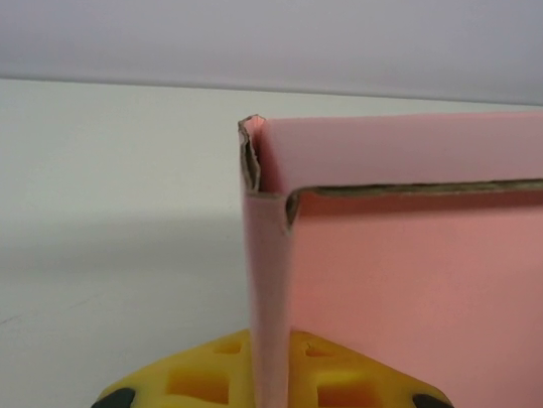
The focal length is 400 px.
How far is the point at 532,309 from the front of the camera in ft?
0.370

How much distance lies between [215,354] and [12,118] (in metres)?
0.455

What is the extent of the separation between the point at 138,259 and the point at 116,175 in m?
0.106

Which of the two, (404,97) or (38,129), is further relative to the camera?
(404,97)

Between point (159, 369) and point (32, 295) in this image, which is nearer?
point (159, 369)

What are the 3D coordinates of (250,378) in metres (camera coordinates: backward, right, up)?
(-0.070, -0.004, -0.031)

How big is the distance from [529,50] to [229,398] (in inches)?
28.53

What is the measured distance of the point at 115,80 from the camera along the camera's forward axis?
52.9 centimetres

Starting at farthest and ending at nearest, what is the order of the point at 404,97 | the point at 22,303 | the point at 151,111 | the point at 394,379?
the point at 404,97 → the point at 151,111 → the point at 22,303 → the point at 394,379

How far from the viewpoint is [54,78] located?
0.513m

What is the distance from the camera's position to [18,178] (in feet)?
1.192

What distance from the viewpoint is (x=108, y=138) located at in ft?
1.388

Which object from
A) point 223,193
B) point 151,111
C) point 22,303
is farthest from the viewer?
point 151,111

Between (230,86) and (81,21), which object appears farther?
(230,86)

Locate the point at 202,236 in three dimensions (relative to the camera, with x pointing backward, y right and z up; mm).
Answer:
(-345, -59, -28)

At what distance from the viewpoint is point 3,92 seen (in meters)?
0.457

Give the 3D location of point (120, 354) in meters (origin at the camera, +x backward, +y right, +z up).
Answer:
(-0.262, -0.100, -0.099)

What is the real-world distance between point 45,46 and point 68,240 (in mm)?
298

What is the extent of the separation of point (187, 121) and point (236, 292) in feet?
0.783

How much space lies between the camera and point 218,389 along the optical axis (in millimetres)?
72

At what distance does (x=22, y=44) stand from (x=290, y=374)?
55.7cm

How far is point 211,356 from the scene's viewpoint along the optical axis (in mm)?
76

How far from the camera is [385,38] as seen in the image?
1.810ft
